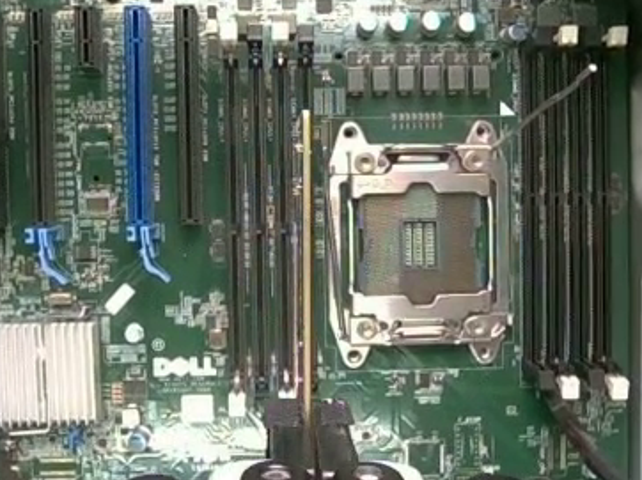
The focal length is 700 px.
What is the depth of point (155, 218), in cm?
29.4
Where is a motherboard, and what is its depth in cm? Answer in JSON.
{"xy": [362, 213], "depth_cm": 29.2}
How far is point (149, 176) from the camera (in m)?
0.291
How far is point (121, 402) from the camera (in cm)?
29.5
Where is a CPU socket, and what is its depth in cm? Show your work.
Location: (417, 216)
Endpoints: (417, 145), (419, 345)
Size in the image = sqrt((419 - 417)^2 + (345 - 145)^2) = 200 px
Real size: about 8.4 cm
Depth = focal length * real size / size in the image = 700 * 8.4 / 200 = 29.4 cm
